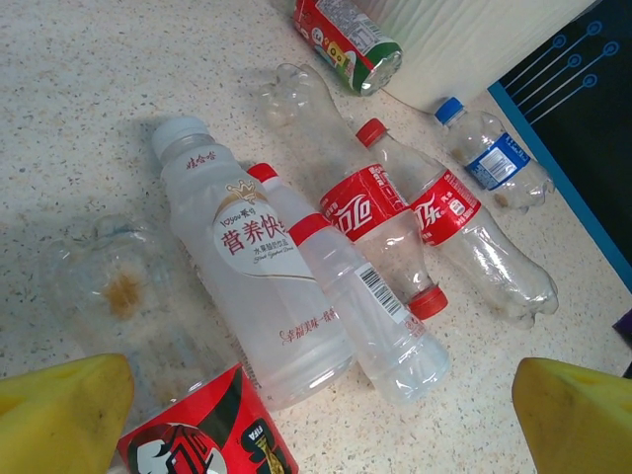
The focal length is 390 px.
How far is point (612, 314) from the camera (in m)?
0.477
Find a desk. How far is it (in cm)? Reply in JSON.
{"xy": [99, 79], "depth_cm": 30.4}
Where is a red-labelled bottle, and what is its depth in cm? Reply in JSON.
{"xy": [207, 439], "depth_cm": 17.2}
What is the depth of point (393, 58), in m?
0.392
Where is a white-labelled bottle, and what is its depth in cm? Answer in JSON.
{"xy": [257, 276], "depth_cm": 22.2}
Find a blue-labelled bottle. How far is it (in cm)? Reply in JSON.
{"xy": [494, 158], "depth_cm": 42.5}
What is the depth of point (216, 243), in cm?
22.7
